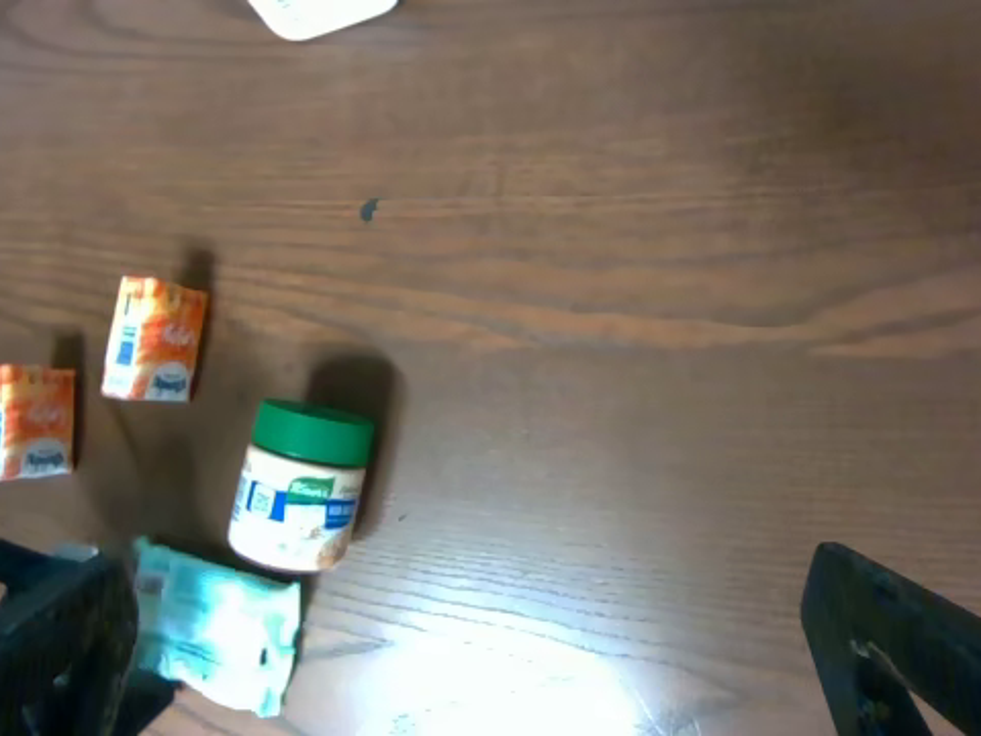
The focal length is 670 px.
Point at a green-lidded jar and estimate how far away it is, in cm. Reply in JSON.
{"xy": [311, 440], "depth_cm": 34.9}
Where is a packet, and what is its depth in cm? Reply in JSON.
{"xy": [158, 326], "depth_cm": 40.4}
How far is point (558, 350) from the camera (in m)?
0.378
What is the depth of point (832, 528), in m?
0.333
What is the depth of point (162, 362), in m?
0.413
